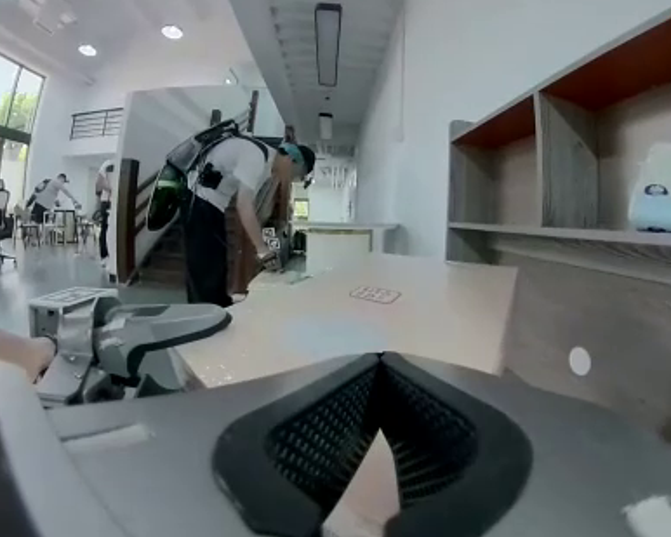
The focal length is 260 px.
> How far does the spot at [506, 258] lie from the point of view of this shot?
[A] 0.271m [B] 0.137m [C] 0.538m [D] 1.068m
[C] 0.538m
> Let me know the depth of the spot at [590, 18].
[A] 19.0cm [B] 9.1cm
[A] 19.0cm
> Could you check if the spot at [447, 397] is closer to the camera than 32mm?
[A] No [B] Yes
[A] No
